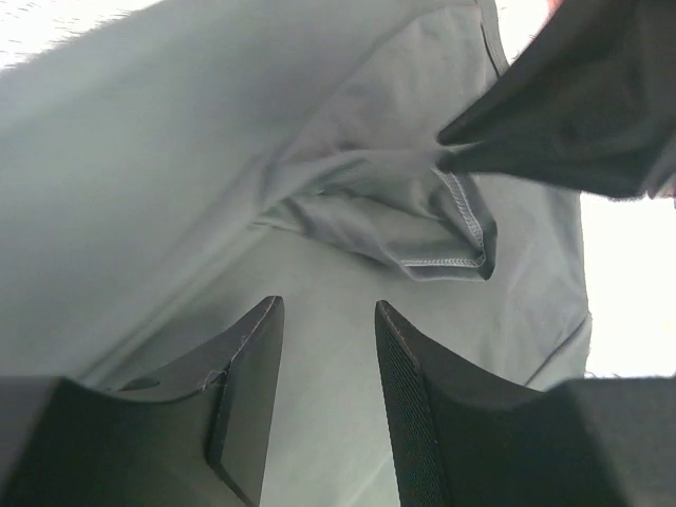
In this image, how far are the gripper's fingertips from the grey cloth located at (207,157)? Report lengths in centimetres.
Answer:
Close to 8.1 cm.
